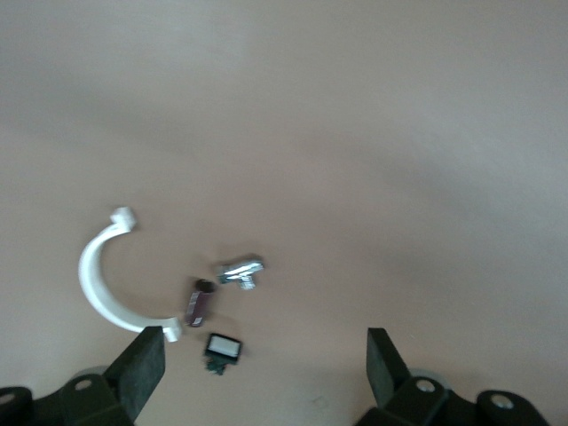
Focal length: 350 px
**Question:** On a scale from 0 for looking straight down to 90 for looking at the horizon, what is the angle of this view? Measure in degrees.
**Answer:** 20 deg.

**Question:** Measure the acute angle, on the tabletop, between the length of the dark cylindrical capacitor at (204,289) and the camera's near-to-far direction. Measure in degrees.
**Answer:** 17 deg.

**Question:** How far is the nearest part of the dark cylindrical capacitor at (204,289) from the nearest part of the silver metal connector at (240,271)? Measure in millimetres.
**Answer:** 17mm.

